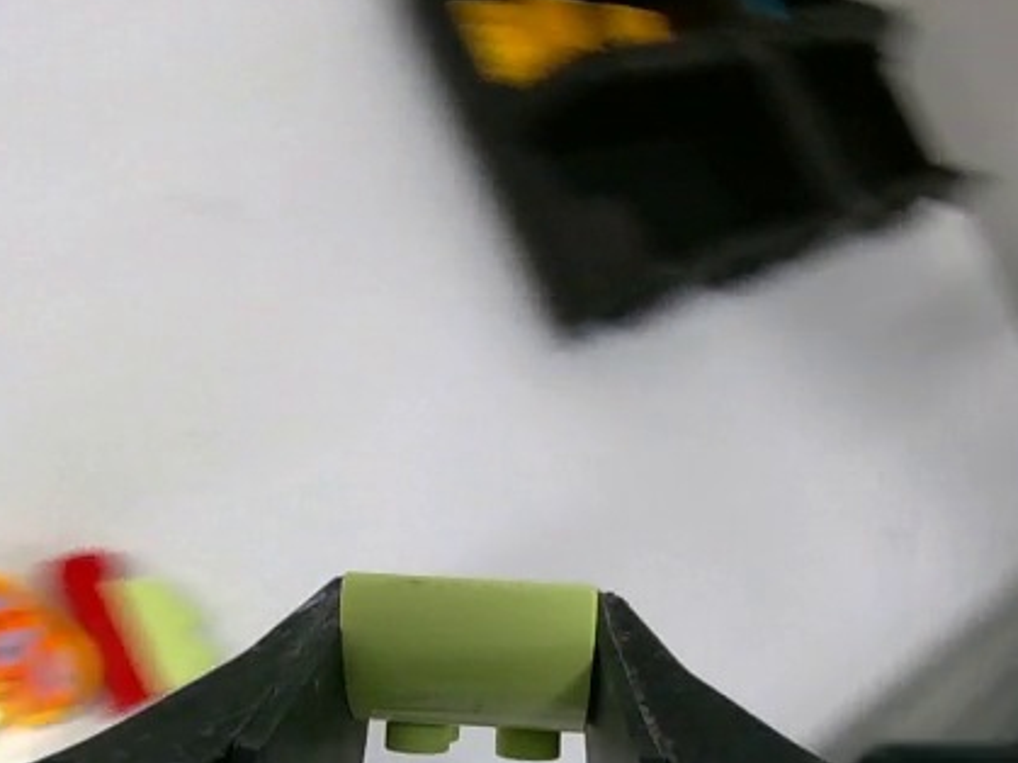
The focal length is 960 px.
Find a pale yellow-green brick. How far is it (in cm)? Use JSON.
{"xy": [467, 650], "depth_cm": 13.0}
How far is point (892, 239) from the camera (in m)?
0.67
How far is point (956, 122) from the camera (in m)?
0.76
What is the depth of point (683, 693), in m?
0.10
